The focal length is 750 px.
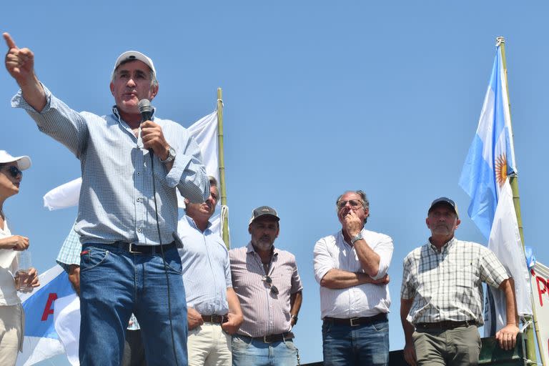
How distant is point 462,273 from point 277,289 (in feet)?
5.18

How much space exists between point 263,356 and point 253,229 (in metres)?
1.16

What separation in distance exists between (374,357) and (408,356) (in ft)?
1.50

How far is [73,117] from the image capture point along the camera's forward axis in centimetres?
365

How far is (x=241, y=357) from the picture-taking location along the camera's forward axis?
623 centimetres

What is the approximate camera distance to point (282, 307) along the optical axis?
21.2ft

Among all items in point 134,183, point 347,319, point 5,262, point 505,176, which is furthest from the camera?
point 505,176

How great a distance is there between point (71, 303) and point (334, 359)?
12.4 feet

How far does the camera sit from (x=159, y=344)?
3.57 m

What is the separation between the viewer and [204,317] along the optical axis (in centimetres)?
602

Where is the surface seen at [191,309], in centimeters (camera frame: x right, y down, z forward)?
(-66, 100, 593)

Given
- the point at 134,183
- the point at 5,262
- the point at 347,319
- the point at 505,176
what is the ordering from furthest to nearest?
the point at 505,176 → the point at 347,319 → the point at 5,262 → the point at 134,183

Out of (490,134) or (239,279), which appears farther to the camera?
(490,134)

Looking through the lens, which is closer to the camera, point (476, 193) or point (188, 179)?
point (188, 179)

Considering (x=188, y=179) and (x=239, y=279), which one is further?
(x=239, y=279)

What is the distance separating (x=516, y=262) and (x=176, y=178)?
433 centimetres

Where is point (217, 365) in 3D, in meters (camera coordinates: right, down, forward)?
(-0.46, 1.47, 6.02)

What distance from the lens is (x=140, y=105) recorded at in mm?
3707

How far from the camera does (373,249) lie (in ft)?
21.5

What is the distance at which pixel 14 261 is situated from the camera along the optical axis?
17.1 feet

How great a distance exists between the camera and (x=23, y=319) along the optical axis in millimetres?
5219

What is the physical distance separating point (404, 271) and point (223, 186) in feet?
8.31

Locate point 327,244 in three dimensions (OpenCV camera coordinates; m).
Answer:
(0.47, 0.55, 6.78)
